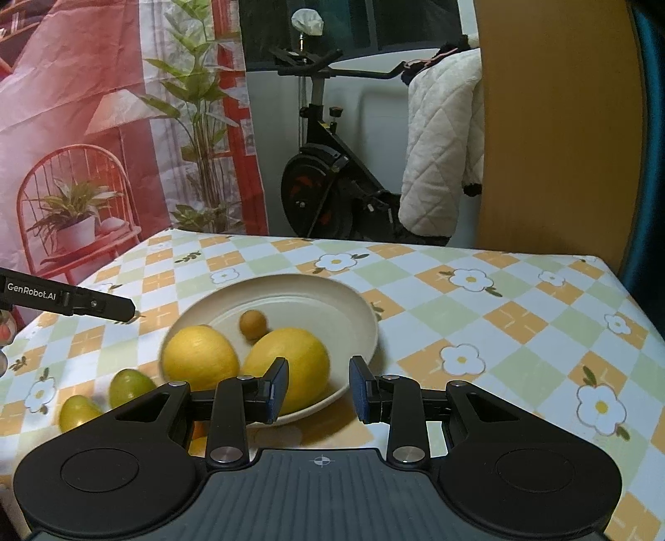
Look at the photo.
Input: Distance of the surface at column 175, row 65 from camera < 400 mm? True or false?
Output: False
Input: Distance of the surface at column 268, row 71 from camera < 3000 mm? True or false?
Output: True
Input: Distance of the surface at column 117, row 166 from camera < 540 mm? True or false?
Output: False
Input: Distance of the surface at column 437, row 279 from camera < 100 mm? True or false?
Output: False
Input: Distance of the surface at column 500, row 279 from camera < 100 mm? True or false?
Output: False
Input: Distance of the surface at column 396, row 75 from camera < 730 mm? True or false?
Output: False
